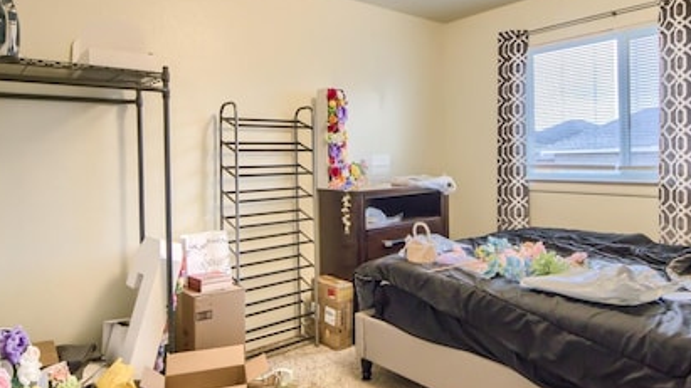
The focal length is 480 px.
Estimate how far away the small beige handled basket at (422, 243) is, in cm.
251.2
